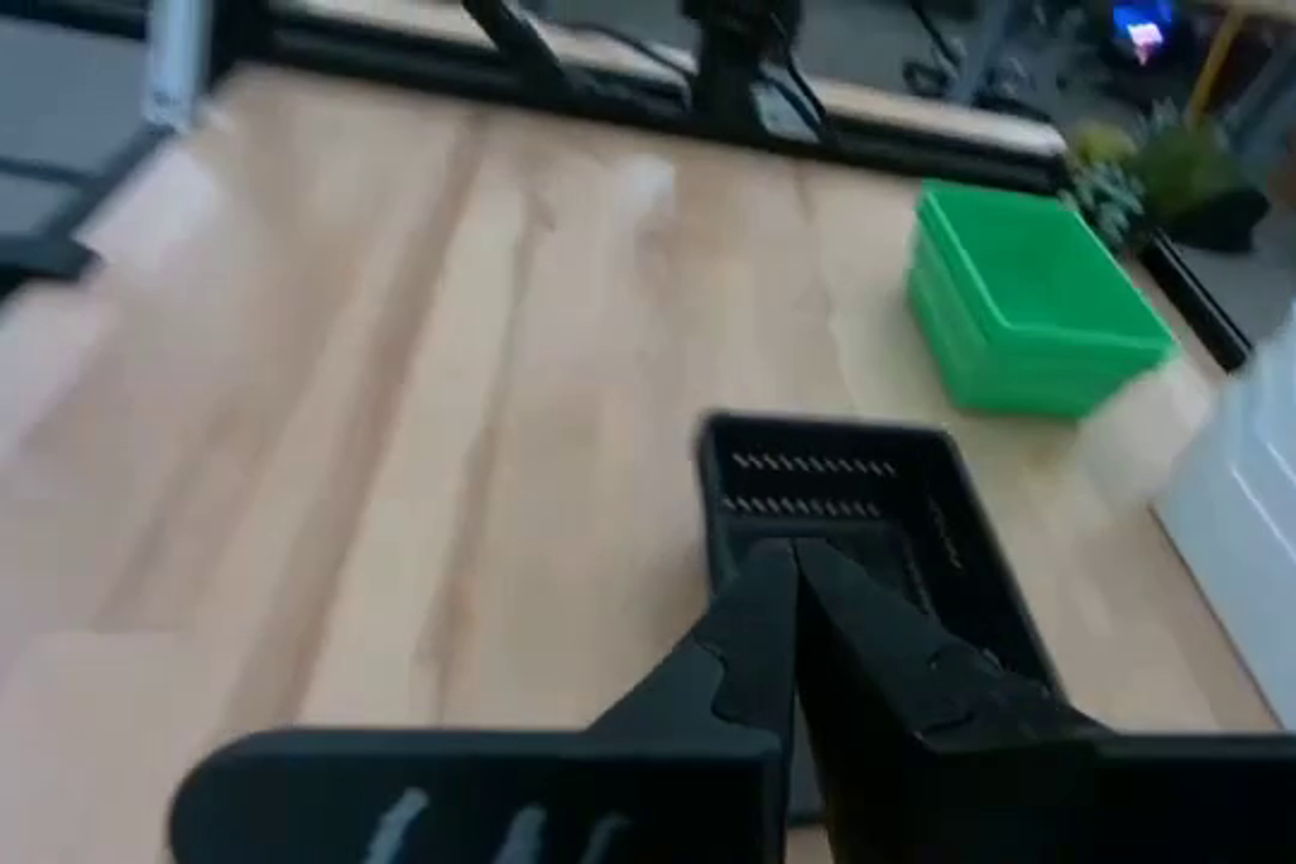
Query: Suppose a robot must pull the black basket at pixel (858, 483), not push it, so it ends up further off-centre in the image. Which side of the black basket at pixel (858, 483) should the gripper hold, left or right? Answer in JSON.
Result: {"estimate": "right"}
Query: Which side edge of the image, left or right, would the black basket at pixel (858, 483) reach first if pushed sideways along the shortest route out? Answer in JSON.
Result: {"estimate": "right"}
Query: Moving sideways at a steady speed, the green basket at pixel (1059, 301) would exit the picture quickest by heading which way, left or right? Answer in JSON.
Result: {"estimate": "right"}
